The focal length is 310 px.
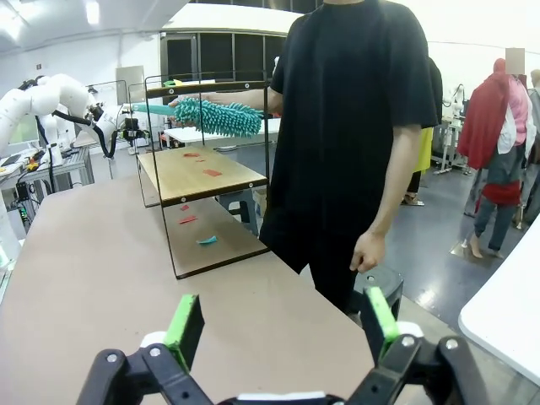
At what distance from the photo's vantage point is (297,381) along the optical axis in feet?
1.137

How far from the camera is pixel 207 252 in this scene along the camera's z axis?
641 millimetres

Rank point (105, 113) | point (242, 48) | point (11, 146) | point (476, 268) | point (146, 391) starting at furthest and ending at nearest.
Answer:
point (242, 48) → point (11, 146) → point (476, 268) → point (105, 113) → point (146, 391)

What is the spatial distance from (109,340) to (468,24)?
6.097 meters

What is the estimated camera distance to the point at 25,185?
1865mm

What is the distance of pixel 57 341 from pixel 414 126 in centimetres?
76.5

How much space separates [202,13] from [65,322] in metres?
6.588

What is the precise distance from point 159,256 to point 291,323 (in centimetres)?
33.6

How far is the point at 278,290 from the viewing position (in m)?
0.523

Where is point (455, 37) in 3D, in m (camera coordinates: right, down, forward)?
(3.313, -3.102, 4.040)

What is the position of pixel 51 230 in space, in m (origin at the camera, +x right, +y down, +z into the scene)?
(-0.639, 0.057, 0.725)

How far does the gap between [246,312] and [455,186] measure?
12.764ft

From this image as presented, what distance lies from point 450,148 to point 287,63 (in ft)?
14.248

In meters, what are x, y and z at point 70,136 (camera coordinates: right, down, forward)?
(-2.174, -0.821, 2.745)

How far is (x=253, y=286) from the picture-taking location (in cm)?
53.4

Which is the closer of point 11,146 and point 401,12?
point 401,12

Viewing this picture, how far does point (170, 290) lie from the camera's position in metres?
0.519

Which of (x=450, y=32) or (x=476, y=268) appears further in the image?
(x=450, y=32)

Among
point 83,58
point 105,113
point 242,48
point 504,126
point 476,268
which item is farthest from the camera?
point 242,48

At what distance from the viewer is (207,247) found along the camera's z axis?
2.166 ft

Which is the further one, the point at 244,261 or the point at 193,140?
the point at 193,140

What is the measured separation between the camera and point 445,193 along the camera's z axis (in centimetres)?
320.1

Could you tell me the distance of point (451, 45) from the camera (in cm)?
416.5
